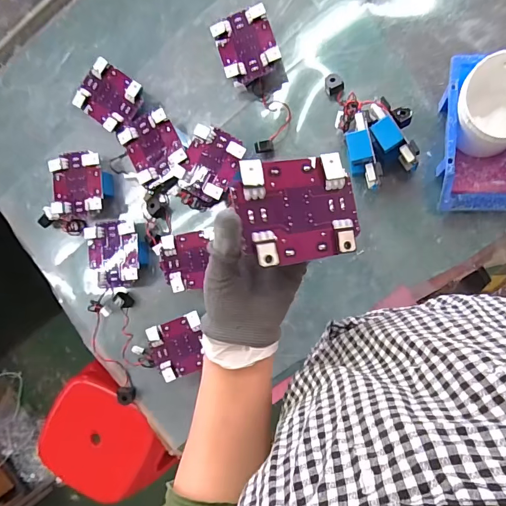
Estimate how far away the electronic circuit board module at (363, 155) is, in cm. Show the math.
Edges: (354, 113), (377, 187)
Actual size ≈ 9.9 cm
Size in pixels = sqrt((377 - 354)^2 + (187 - 113)^2) = 77 px
Focal length ≈ 380 px
Distance from the camera = focal length * actual size / size in pixels = 380 * 9.9 / 77 = 48.9 cm
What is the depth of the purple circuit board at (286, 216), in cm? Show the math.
Edges: (229, 203), (355, 203)
Actual size ≈ 10.0 cm
Size in pixels = 355 - 229 = 126 px
Distance from the camera = focal length * actual size / size in pixels = 380 * 10.0 / 126 = 30.2 cm
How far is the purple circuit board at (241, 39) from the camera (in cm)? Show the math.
Edges: (234, 12), (258, 79)
Actual size ≈ 10.0 cm
Size in pixels = sqrt((258 - 234)^2 + (79 - 12)^2) = 71 px
Distance from the camera = focal length * actual size / size in pixels = 380 * 10.0 / 71 = 53.5 cm
